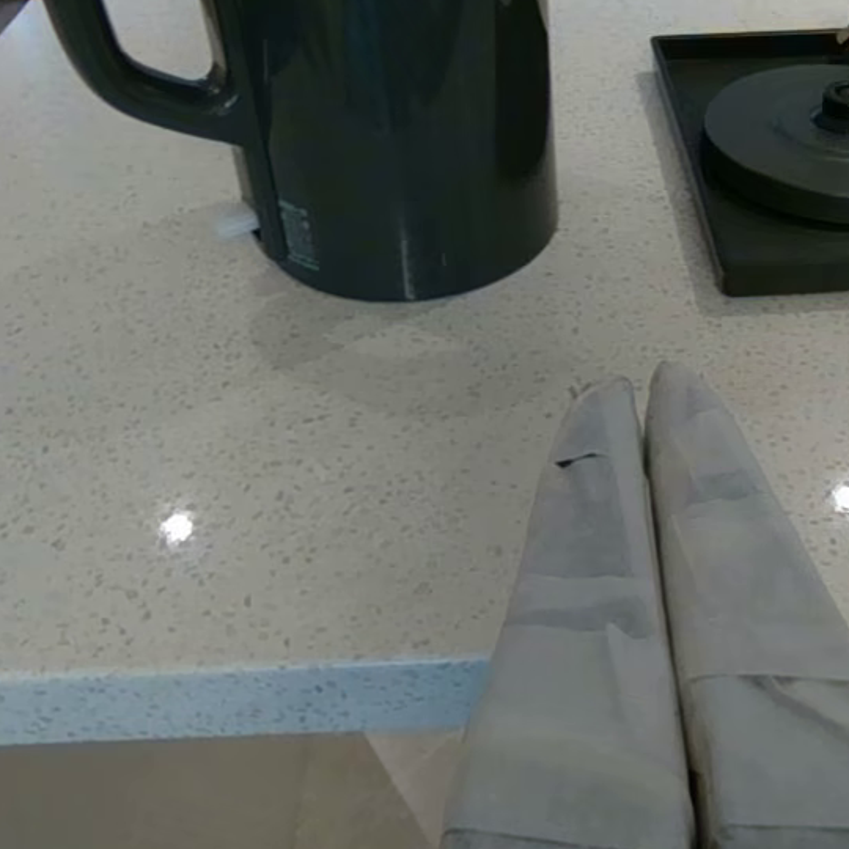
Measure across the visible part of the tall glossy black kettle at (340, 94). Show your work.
True span: about 16.7 cm
Edge pixels: (98, 94), (549, 94)
Apparent span = 549 - 98 = 451 px
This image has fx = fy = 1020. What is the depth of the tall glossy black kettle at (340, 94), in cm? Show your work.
Depth = focal length * true span / apparent span = 1020 * 16.7 / 451 = 37.8 cm
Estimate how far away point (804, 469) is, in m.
0.366
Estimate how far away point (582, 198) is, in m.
0.501
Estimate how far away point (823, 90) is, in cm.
52.1
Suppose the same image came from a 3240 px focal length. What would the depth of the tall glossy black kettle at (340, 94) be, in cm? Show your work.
Depth = focal length * true span / apparent span = 3240 * 16.7 / 451 = 120.0 cm
